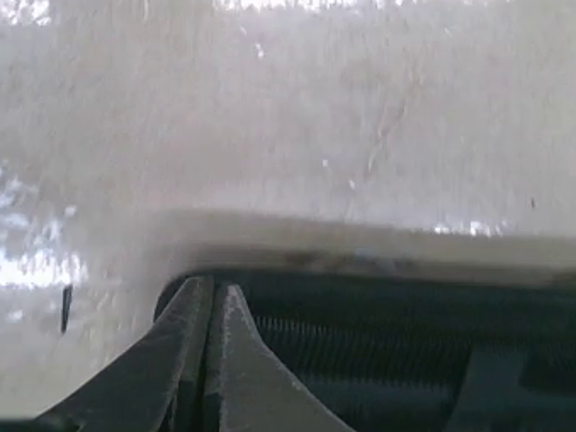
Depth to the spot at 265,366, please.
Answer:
96 millimetres
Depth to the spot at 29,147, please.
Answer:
199 millimetres
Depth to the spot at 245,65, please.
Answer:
203 millimetres
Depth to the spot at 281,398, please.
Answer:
84 millimetres
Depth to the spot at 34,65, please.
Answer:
192 millimetres
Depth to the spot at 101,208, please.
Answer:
209 millimetres
